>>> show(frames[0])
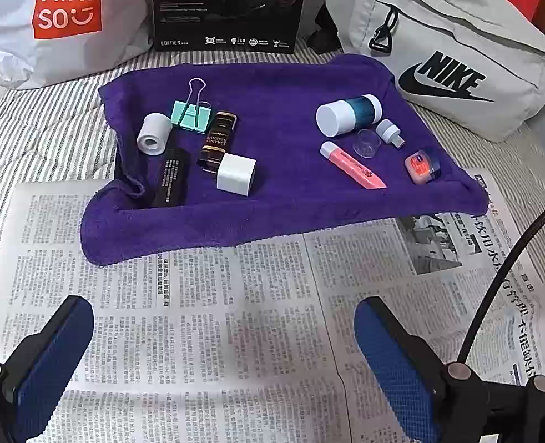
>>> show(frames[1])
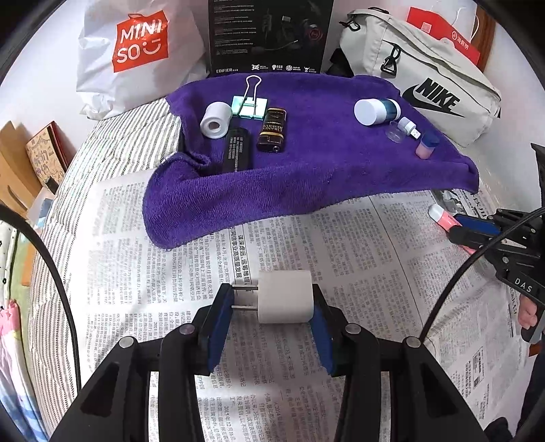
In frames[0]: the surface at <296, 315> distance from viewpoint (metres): 0.249
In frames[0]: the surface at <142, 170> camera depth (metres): 0.293
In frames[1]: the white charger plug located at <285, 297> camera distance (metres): 0.101
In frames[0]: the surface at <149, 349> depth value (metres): 0.213
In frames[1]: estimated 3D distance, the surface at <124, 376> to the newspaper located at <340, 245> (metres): 0.148
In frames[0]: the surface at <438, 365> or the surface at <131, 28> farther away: surface at <131, 28>
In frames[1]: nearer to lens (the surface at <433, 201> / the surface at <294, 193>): surface at <294, 193>
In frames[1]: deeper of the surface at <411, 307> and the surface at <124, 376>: surface at <411, 307>
